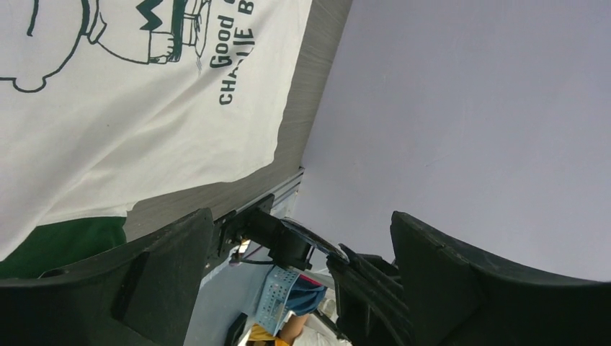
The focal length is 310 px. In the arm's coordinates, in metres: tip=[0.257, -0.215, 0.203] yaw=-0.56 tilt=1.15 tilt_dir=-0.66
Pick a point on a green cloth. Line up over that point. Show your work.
Green cloth: at (62, 243)
Where the gripper would land: (28, 103)
Offset right in the picture: about -0.054 m, ignoring height (the point only appears right of the landing spot because of the viewpoint)
Offset up in the picture: about -0.102 m
Picture right, in the arm's axes = (cos(yaw), sin(yaw)) = (cos(-0.56), sin(-0.56)) = (0.847, -0.531)
Picture up, in the arm's axes = (-sin(yaw), cos(yaw)) = (0.531, 0.847)
Move = offset right * picture right + offset up * picture up = -0.054 * (0.847, -0.531) + (-0.102) * (0.531, 0.847) = (-0.100, -0.058) m
Goal = tip + move = (0.257, -0.215) + (-0.100, -0.058) = (0.157, -0.273) m
Length of the move = sqrt((-0.100)^2 + (-0.058)^2) = 0.116 m
Lined up before moving (within 0.02 m)? 0.116 >= 0.02, so no
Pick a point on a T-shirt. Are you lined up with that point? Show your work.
T-shirt: at (145, 82)
Where the gripper would land: (28, 103)
Offset right in the picture: about 0.080 m
Offset up in the picture: about -0.042 m, ignoring height (the point only appears above the landing spot because of the viewpoint)
Picture right, in the arm's axes = (cos(yaw), sin(yaw)) = (cos(-0.56), sin(-0.56)) = (0.847, -0.531)
Picture up, in the arm's axes = (-sin(yaw), cos(yaw)) = (0.531, 0.847)
Move = offset right * picture right + offset up * picture up = 0.080 * (0.847, -0.531) + (-0.042) * (0.531, 0.847) = (0.045, -0.078) m
Goal = tip + move = (0.257, -0.215) + (0.045, -0.078) = (0.302, -0.293) m
Length of the move = sqrt(0.045^2 + (-0.078)^2) = 0.090 m
Lined up (within 0.02 m)? 0.090 >= 0.02, so no
